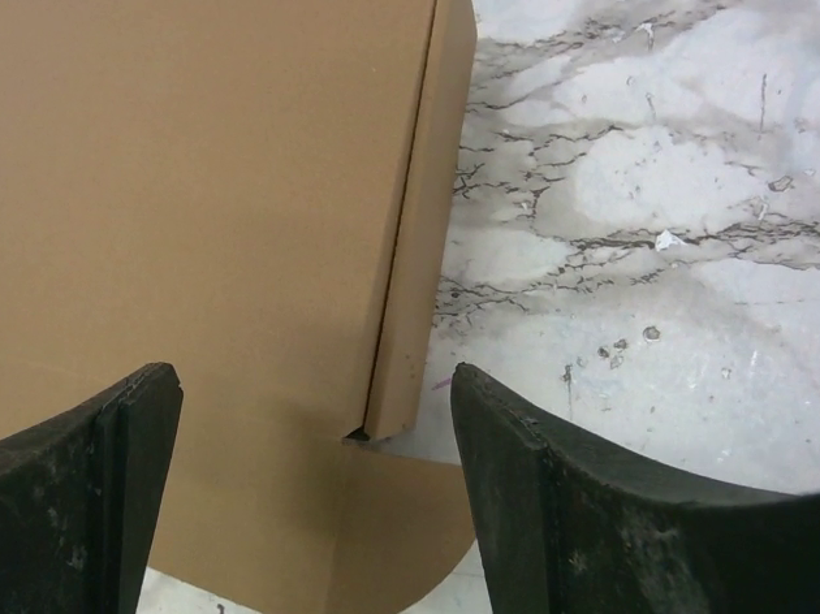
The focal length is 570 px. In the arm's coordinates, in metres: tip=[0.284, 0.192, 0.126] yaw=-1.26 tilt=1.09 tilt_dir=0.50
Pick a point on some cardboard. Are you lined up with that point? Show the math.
Cardboard: at (189, 185)
Spot straight below the gripper: (362, 383)
Offset right in the image ≈ -0.068 m
Offset up in the image ≈ 0.079 m
Image right, in the arm's axes = (cos(yaw), sin(yaw)) = (cos(-1.26), sin(-1.26)) = (0.306, -0.952)
Image up, in the arm's axes = (-sin(yaw), cos(yaw)) = (0.952, 0.306)
Move = offset right * image right + offset up * image up = -0.068 * (0.306, -0.952) + 0.079 * (0.952, 0.306) = (0.054, 0.089) m
New position = tip + move = (0.284, 0.192) + (0.054, 0.089) = (0.338, 0.281) m
Length of the move = sqrt(0.054^2 + 0.089^2) = 0.104 m
Lined up (within 0.02 m)? 0.104 >= 0.02, so no
